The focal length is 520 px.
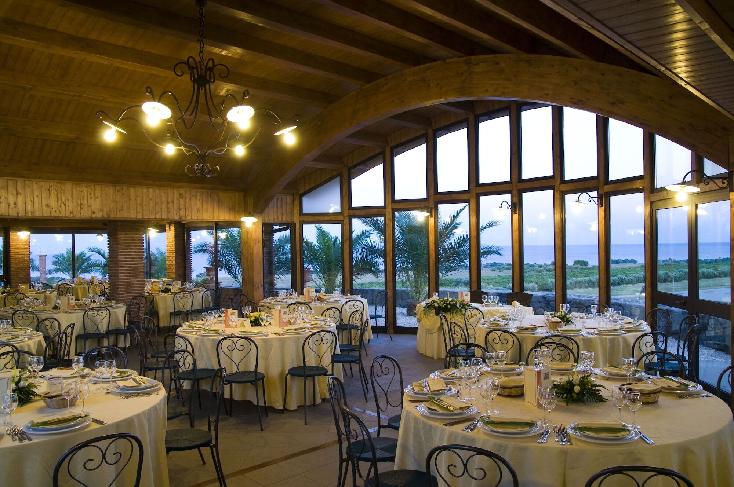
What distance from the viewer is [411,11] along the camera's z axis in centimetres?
623

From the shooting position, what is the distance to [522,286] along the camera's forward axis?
10039 mm

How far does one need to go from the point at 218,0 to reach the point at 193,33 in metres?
0.82

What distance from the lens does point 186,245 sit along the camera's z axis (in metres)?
14.3

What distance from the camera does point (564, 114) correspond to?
9.27 metres

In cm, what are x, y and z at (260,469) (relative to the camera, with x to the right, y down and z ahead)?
(-91, 194, 448)

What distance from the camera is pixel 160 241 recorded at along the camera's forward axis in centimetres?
1532

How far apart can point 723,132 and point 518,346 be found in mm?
3175

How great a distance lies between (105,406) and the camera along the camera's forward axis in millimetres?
3527

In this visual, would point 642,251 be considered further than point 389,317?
No

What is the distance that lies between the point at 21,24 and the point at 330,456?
566cm

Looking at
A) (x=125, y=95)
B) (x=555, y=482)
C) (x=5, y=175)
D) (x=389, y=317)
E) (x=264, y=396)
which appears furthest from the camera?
(x=389, y=317)

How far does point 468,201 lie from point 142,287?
7.63 metres

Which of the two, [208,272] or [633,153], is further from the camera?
[208,272]

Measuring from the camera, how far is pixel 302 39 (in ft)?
23.2

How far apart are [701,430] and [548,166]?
24.0 feet

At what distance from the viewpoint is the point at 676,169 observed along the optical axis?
23.1 ft

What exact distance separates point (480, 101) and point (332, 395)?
8.36 metres

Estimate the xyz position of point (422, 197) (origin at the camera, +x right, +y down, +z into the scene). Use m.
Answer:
(1.20, -0.98, 11.19)

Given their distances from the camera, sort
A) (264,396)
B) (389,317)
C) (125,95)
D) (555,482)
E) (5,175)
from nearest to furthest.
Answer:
(555,482) → (264,396) → (125,95) → (5,175) → (389,317)

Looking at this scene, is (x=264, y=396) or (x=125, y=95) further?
(x=125, y=95)

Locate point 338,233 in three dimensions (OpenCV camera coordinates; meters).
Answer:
(-0.68, -0.23, 12.22)

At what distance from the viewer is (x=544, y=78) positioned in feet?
20.1
